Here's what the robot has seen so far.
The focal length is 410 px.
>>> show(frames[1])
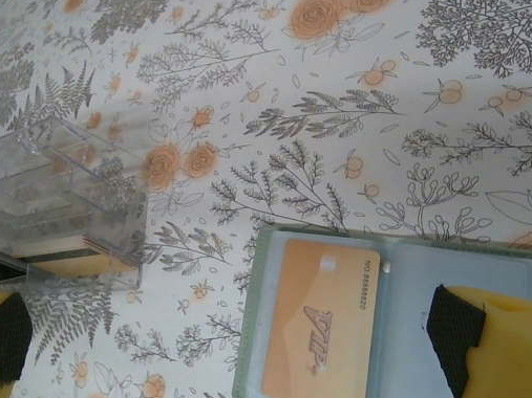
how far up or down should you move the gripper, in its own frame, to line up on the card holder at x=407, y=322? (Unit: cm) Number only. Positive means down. 9
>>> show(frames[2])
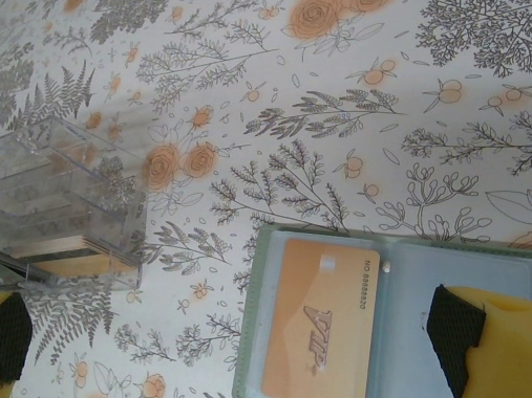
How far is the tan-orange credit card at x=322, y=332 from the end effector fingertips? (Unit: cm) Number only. 14
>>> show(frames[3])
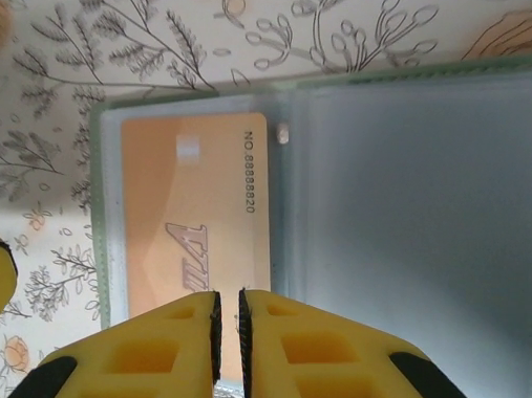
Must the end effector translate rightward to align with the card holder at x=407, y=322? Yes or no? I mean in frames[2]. yes
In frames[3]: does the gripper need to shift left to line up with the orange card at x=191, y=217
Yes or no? yes
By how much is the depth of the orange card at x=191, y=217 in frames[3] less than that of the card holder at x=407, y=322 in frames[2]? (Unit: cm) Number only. 6
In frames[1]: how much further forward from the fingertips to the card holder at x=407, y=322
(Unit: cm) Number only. 8
